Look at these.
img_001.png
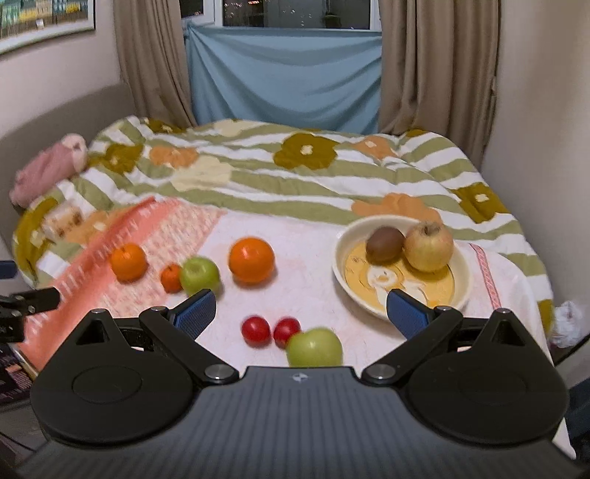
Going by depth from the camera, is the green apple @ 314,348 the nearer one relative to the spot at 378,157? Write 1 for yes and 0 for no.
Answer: 1
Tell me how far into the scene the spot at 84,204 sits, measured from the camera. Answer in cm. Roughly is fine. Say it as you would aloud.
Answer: Seventy-nine centimetres
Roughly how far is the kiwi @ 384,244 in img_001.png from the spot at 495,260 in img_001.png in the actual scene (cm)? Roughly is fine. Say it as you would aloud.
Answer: Twenty-two centimetres
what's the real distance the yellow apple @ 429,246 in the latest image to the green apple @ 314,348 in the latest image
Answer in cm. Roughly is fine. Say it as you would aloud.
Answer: Twenty centimetres
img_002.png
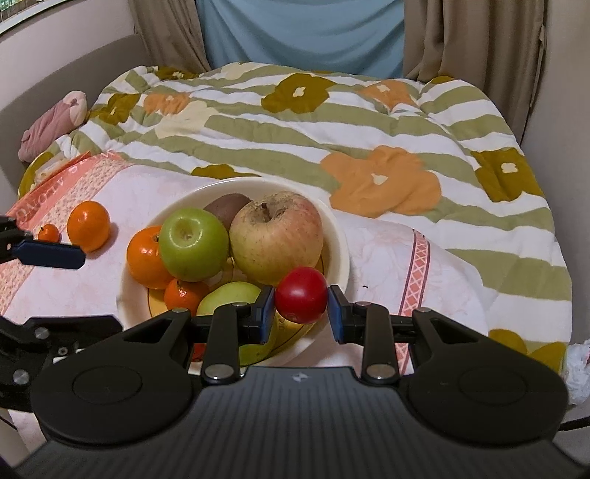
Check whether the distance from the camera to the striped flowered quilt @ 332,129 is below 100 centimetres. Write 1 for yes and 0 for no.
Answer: 1
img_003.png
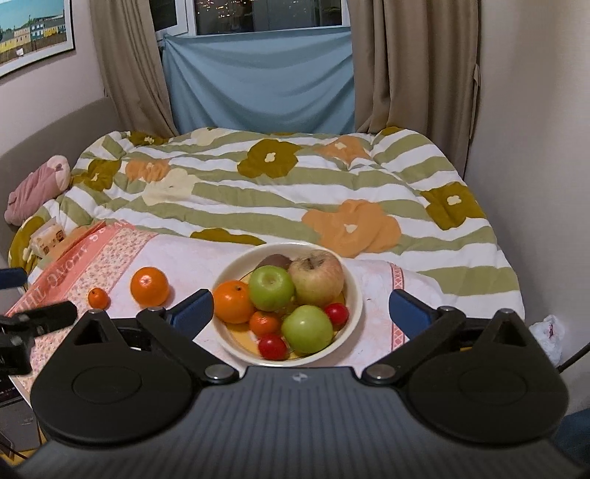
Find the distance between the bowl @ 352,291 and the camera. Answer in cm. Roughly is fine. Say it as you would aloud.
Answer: Thirty-five centimetres
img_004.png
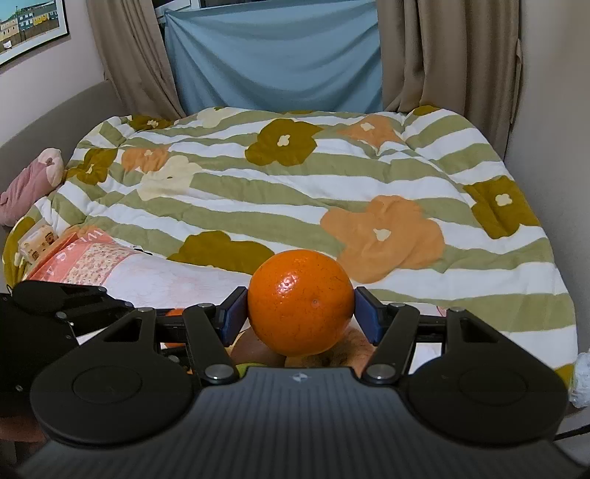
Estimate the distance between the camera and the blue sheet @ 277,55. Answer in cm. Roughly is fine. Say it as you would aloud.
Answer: One hundred nineteen centimetres
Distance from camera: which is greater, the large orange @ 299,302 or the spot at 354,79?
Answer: The spot at 354,79
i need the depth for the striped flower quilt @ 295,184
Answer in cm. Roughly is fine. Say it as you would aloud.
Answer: Seventy-five centimetres
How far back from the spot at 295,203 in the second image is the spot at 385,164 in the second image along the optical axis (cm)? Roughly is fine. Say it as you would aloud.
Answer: Forty-two centimetres
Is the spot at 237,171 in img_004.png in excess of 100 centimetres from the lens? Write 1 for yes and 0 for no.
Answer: 0
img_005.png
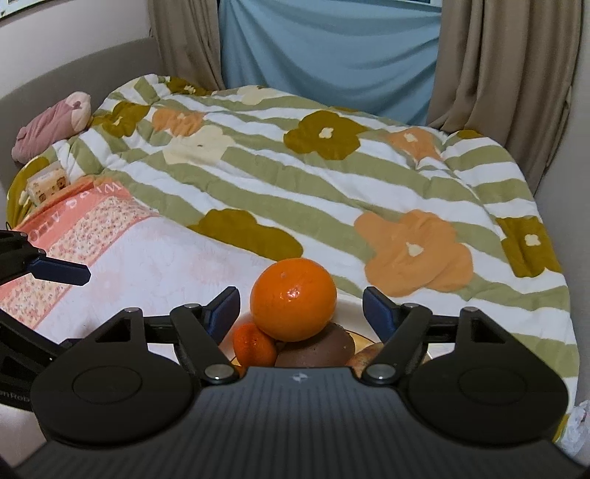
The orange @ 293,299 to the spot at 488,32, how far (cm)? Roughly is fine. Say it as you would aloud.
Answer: One hundred eight centimetres
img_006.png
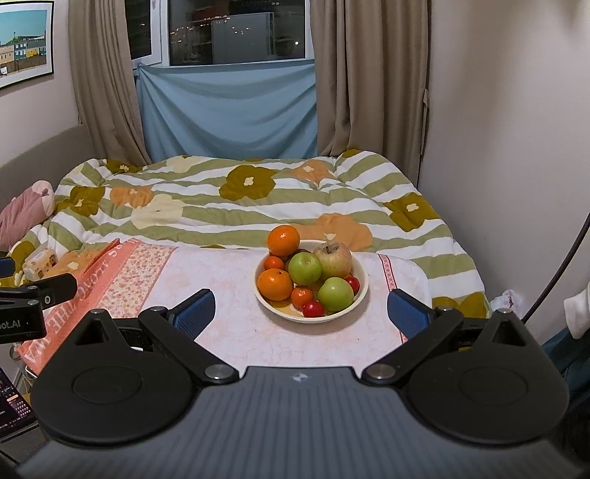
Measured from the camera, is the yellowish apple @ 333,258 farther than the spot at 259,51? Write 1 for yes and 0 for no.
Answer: 0
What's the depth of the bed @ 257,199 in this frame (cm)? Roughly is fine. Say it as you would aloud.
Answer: One hundred nine centimetres
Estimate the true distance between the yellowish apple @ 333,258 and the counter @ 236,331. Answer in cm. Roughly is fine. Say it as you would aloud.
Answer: Twenty centimetres
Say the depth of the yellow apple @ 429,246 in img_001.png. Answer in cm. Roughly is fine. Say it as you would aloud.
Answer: Thirty-three centimetres
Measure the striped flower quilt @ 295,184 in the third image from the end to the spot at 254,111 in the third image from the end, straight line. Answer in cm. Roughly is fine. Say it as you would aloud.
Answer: Forty-nine centimetres
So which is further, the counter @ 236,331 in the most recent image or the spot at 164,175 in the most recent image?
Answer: The spot at 164,175 in the most recent image
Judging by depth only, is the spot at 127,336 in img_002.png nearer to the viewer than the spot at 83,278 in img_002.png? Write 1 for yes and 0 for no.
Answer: 1
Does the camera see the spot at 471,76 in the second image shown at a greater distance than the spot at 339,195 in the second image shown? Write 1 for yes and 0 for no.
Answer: 1
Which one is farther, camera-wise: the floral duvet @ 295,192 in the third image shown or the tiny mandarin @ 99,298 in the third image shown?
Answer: The floral duvet
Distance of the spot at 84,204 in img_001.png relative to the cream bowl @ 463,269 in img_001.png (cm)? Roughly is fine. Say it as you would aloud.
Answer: One hundred thirteen centimetres
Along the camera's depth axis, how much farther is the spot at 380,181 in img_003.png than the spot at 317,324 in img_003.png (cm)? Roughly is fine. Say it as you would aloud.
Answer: Fifty-nine centimetres
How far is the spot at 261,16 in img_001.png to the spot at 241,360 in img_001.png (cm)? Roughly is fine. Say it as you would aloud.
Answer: One hundred sixty-eight centimetres
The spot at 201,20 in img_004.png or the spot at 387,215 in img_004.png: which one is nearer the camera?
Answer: The spot at 387,215 in img_004.png
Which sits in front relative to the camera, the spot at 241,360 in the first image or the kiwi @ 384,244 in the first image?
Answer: The spot at 241,360 in the first image
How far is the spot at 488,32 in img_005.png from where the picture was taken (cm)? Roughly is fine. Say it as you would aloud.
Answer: Sixty centimetres
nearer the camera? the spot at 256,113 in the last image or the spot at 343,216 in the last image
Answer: The spot at 343,216 in the last image
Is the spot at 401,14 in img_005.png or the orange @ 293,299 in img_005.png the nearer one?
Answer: The orange @ 293,299 in img_005.png
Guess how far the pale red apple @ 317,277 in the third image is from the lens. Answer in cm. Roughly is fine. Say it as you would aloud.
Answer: Thirty-two centimetres
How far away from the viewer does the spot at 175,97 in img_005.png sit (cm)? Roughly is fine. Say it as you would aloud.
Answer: One hundred eleven centimetres
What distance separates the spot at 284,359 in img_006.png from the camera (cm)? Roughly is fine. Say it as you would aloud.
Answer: Thirty-seven centimetres
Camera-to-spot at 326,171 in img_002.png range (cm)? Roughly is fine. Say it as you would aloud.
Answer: Sixty-two centimetres
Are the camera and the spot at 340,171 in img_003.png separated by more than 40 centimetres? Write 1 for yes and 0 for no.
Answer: 1
